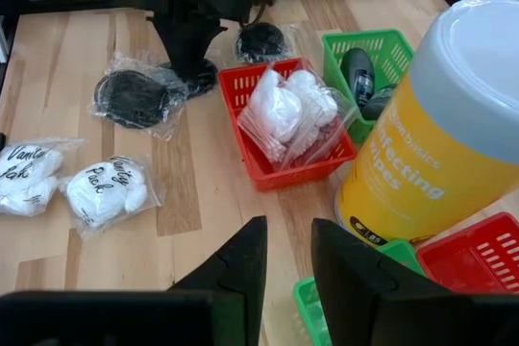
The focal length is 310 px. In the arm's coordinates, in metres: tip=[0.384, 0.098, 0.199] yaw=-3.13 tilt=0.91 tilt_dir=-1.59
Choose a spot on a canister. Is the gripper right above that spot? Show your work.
Canister: pixel (460, 135)
Going straight down, the gripper lands at: (261, 314)
Gap right in the picture ≈ 0.099 m
Gap up in the picture ≈ 0.065 m
Picture right, in the arm's axes = (cos(yaw), sin(yaw)) = (cos(-3.13), sin(-3.13)) = (-1.000, -0.012)
Picture up, in the arm's axes = (-sin(yaw), cos(yaw)) = (0.012, -1.000)
Move = gap right * picture right + gap up * picture up = 0.099 * (-1.000, -0.012) + 0.065 * (0.012, -1.000) = (-0.098, -0.066) m
Target = tip + move = (0.384, 0.098) + (-0.098, -0.066) = (0.286, 0.032) m
Distance to move = sqrt((-0.098)^2 + (-0.066)^2) = 0.118 m
Lined up (within 0.02 m)? 0.118 >= 0.02, so no
